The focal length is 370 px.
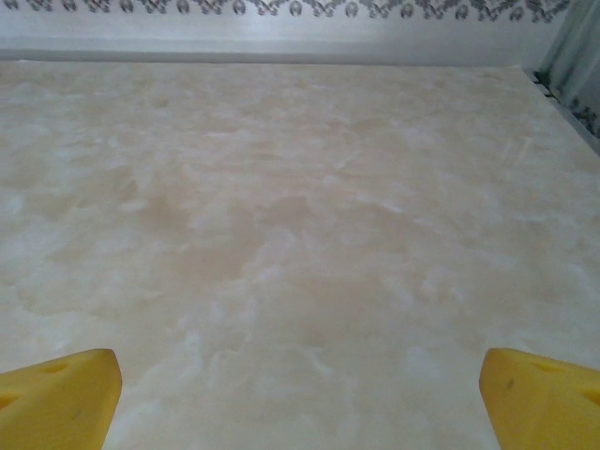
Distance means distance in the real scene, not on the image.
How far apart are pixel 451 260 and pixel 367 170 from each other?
0.094 metres

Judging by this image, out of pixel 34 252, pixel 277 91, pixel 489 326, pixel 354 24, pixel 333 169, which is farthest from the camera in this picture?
pixel 354 24

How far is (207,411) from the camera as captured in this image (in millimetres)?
166

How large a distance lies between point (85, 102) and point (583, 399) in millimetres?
393

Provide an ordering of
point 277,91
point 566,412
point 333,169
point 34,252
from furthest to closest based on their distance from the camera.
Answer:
point 277,91
point 333,169
point 34,252
point 566,412

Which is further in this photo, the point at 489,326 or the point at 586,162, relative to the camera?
the point at 586,162

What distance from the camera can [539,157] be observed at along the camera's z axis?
0.298 meters

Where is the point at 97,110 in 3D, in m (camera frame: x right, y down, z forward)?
(-0.181, -0.106, 0.326)

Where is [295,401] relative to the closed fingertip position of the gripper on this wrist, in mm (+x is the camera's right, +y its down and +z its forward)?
(-3, 45, 76)

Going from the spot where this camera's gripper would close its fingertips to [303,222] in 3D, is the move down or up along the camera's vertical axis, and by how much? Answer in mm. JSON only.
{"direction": "up", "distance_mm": 39}

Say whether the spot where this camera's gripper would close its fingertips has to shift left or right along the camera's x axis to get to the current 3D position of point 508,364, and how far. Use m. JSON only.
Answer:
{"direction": "right", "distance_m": 0.046}

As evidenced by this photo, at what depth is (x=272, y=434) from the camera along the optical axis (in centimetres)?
16.0

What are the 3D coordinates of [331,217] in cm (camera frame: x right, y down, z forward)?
(2.1, -0.8, 24.8)

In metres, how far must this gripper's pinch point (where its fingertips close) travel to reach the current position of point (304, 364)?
0.093

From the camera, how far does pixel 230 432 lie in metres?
0.160

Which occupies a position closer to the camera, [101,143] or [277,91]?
[101,143]

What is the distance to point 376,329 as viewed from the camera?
0.195m

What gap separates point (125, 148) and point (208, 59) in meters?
0.180

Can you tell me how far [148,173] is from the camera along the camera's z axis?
0.272m

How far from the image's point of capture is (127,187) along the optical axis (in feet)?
0.859

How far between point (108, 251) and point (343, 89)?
10.21 inches

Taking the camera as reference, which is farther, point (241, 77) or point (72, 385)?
point (241, 77)

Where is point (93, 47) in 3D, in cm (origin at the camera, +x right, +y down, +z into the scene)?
(-23.1, -20.3, 40.8)

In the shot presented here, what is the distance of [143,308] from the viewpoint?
19.9cm

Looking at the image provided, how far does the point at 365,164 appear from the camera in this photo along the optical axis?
0.937ft

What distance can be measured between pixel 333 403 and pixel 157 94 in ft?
1.025

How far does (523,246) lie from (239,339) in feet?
0.612
